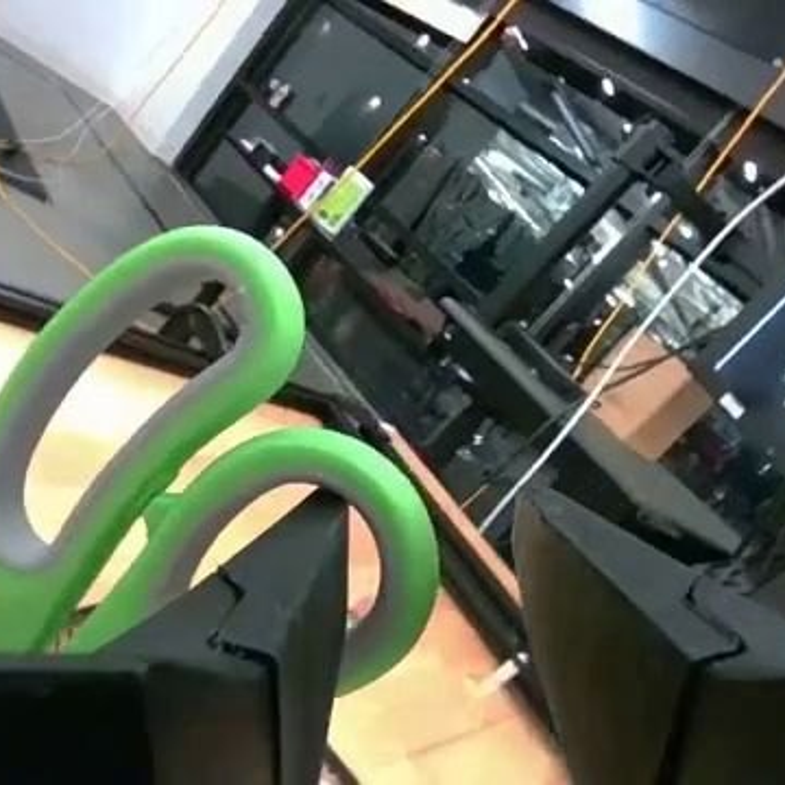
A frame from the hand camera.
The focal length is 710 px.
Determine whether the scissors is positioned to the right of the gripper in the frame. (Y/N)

N

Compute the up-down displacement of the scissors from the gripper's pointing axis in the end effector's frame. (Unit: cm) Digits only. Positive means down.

+0.8

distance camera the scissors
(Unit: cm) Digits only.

11.0

